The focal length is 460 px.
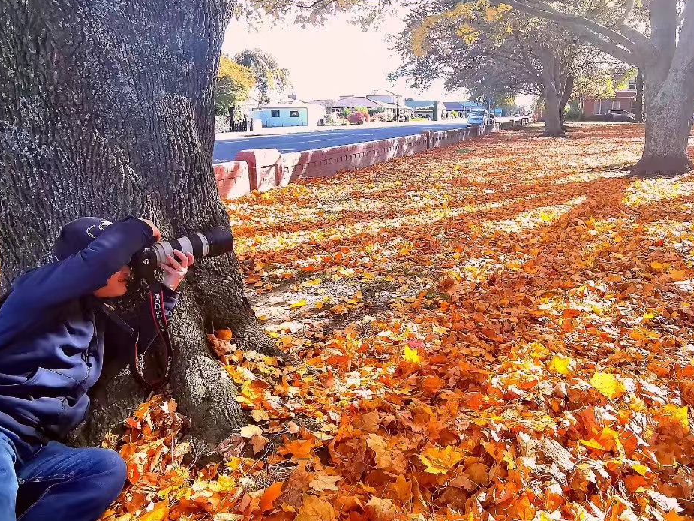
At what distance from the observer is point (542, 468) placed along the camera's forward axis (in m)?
2.02

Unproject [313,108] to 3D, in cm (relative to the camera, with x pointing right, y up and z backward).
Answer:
(-401, 1946, -5795)

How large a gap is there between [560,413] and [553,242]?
326cm

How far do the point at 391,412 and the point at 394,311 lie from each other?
4.44 feet

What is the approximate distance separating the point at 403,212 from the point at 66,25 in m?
5.48

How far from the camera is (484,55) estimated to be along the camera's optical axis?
26.4 metres

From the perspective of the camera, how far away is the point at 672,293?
12.0ft

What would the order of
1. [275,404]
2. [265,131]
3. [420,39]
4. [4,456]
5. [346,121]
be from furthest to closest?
[346,121] > [265,131] > [420,39] > [275,404] > [4,456]

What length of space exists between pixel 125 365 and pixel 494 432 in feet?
5.70

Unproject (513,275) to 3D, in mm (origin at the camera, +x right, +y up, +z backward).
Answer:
(1570, -131, -4264)

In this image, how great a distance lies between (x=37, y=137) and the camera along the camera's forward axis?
7.10 ft

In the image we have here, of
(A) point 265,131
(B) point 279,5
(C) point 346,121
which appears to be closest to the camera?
(B) point 279,5

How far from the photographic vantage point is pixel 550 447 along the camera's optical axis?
2.12 metres

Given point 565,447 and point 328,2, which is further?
point 328,2

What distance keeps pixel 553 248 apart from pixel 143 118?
4.23 m

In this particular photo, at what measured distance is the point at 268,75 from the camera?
198ft

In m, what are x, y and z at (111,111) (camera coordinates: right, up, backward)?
(-1.09, 0.70, -2.20)

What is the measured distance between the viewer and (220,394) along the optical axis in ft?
7.93

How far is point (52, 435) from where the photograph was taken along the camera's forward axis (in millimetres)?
1995

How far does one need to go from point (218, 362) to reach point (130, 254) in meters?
0.85

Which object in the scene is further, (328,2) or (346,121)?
(346,121)

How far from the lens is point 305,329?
3424 millimetres
